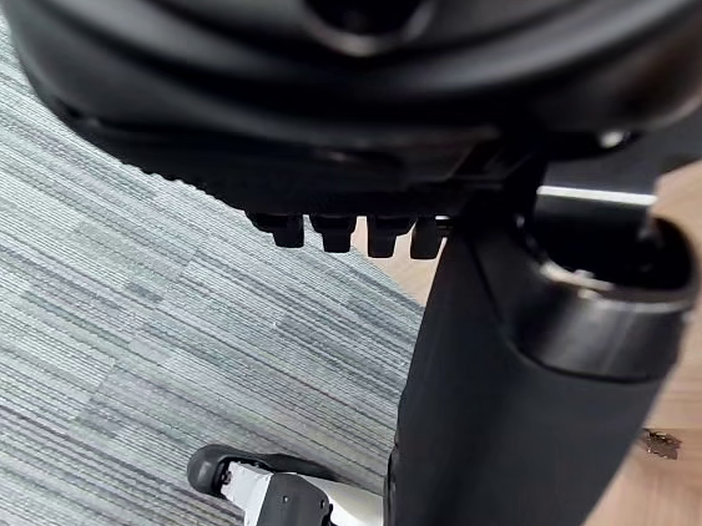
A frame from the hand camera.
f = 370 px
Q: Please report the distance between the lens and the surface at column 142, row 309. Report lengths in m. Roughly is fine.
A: 0.51 m
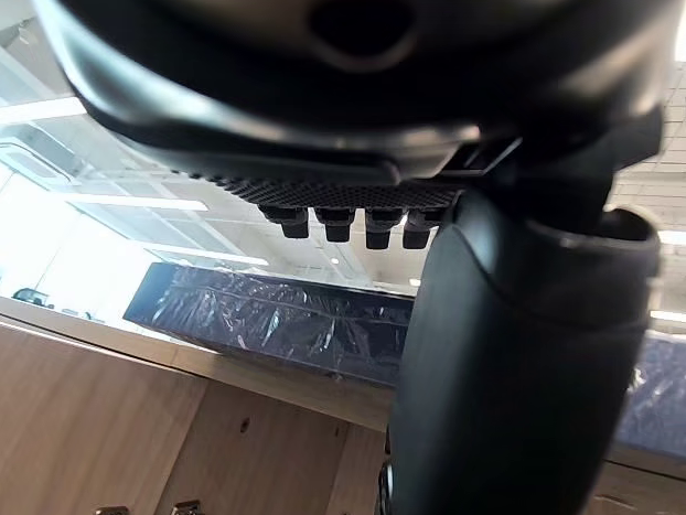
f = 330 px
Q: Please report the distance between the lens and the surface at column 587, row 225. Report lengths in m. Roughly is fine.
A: 0.05 m
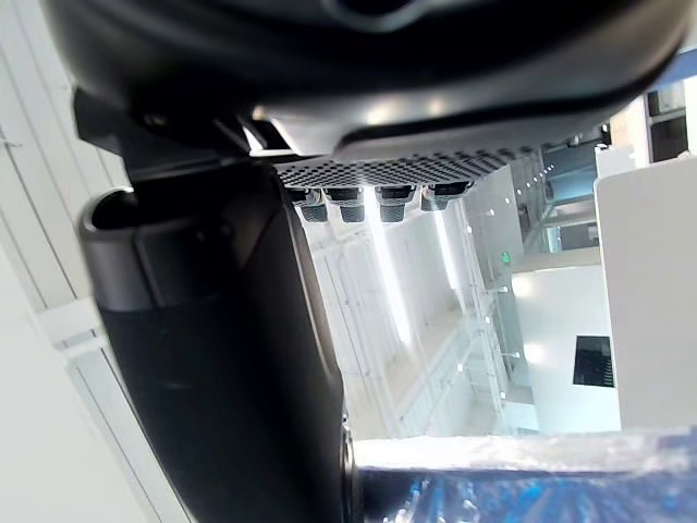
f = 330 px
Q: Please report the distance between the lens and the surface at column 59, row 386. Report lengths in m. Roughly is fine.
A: 1.59 m
